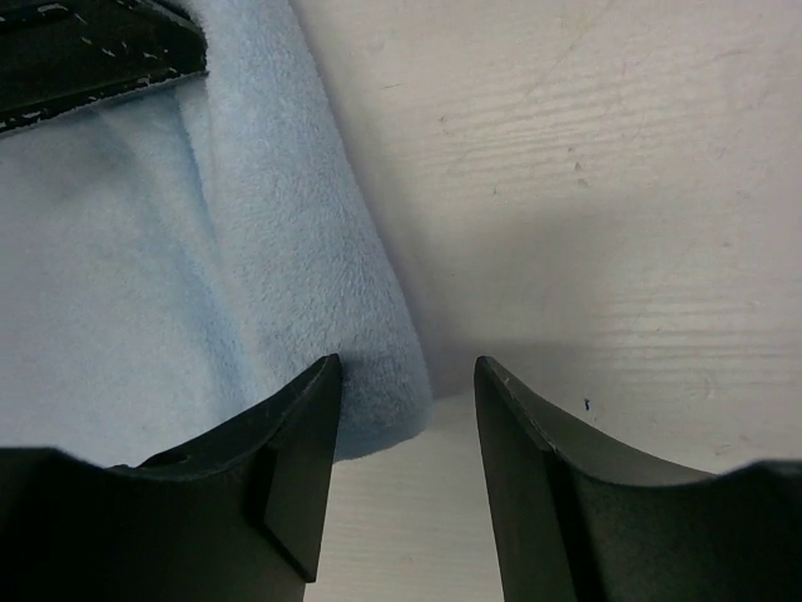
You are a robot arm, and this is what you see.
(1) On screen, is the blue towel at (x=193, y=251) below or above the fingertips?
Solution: Above.
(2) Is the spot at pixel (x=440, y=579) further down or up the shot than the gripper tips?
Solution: Down.
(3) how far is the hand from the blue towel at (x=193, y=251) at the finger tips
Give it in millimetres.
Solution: Approximately 91 millimetres.
